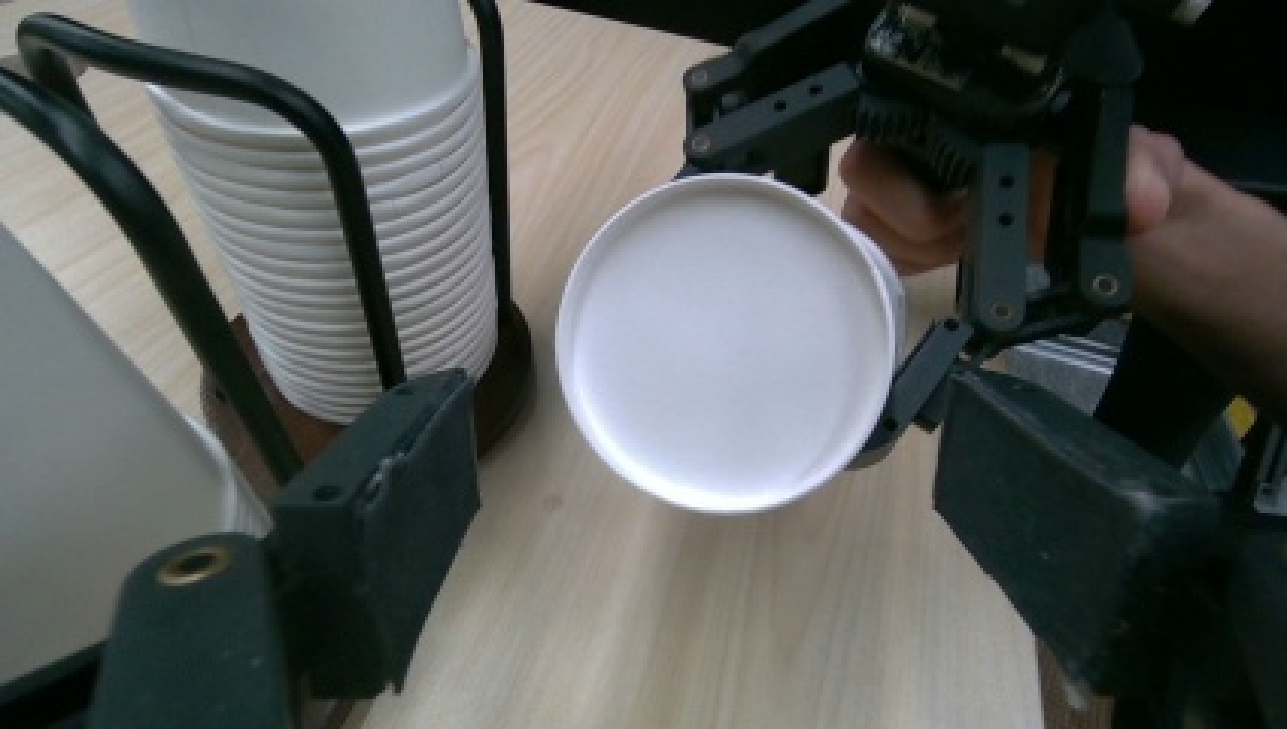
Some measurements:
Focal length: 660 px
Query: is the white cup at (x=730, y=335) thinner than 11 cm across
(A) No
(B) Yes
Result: (B) Yes
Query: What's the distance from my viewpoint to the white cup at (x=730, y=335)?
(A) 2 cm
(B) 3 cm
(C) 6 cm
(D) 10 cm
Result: (D) 10 cm
